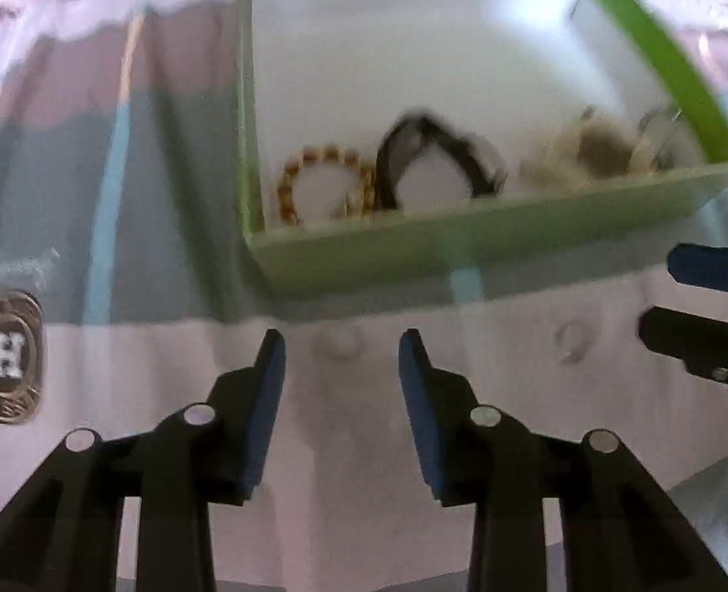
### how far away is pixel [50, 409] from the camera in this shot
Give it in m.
0.162m

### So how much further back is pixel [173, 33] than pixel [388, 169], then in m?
0.053m

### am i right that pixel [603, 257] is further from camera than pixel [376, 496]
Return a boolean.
true

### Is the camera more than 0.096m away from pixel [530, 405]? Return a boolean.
true

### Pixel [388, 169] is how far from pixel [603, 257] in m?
0.134m

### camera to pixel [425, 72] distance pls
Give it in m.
0.233m

